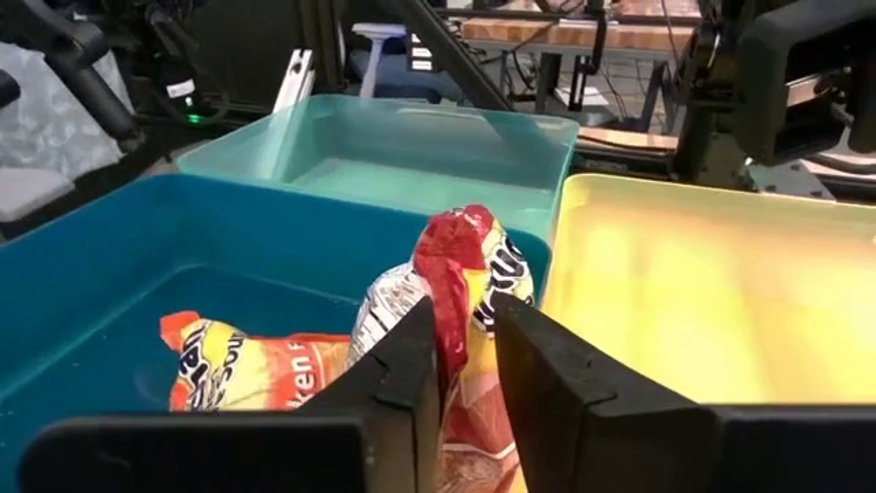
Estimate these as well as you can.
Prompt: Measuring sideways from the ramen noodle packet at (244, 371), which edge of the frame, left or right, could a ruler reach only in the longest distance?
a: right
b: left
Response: a

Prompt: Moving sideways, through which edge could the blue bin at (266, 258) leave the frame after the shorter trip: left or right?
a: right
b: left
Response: b

